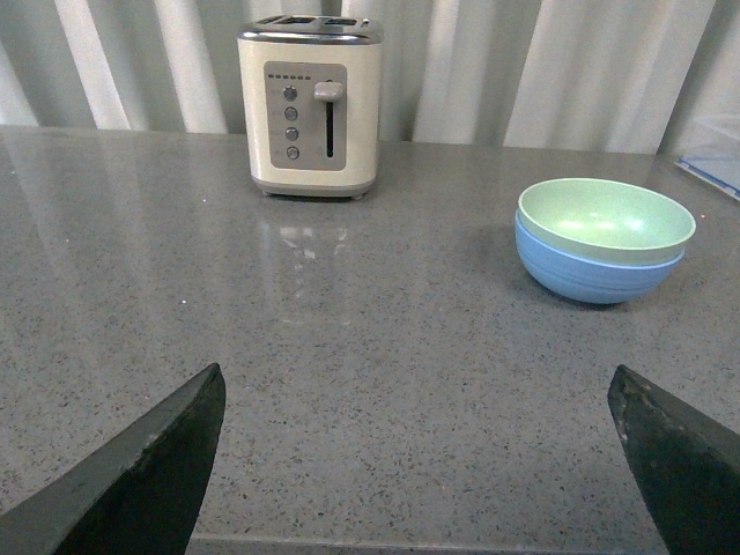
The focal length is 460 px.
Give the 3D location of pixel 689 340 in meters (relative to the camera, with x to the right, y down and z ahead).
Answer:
(0.250, 0.044, 0.357)

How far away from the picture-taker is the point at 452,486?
0.246 metres

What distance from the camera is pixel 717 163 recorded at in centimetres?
68.2

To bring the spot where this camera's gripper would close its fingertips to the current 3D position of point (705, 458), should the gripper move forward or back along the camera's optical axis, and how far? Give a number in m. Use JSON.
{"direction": "back", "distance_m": 0.027}

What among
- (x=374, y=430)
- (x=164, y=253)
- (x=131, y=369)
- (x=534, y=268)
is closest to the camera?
(x=374, y=430)

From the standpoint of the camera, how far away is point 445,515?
0.232 metres

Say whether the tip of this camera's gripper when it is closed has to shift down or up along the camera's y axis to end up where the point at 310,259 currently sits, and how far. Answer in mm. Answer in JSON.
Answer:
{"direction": "up", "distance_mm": 45}

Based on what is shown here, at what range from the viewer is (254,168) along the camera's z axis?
1.742ft

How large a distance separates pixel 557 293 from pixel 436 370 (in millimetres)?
141

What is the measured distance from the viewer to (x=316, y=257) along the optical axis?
44.5 centimetres

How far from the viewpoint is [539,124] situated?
2.521 ft

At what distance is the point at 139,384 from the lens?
29.8 cm

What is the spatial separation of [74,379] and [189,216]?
252mm

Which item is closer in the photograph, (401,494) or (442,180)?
(401,494)

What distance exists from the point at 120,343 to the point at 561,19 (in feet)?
2.361

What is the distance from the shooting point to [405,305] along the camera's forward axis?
1.250 feet

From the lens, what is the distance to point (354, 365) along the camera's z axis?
1.048ft

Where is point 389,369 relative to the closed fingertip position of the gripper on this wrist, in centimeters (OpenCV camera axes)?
(0.4, 3.7, 21.7)

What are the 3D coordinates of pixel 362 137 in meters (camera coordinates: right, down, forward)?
(-0.008, -0.162, 0.506)

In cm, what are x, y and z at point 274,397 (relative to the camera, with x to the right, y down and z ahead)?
(-6.0, 7.2, 29.4)

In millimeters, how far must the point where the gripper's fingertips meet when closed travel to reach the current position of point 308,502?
166

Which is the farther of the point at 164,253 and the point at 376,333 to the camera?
the point at 164,253

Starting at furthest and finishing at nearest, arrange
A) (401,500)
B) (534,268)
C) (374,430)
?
(534,268) > (374,430) > (401,500)

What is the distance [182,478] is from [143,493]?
1.1 centimetres

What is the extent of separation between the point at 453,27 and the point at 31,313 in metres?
0.655

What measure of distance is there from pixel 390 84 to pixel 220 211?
38.7cm

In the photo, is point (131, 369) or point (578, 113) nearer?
point (131, 369)
